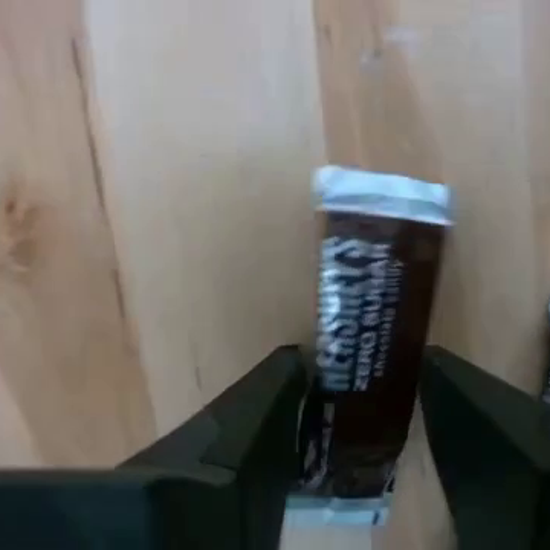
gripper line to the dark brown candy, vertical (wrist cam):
Up by 1.1 cm.
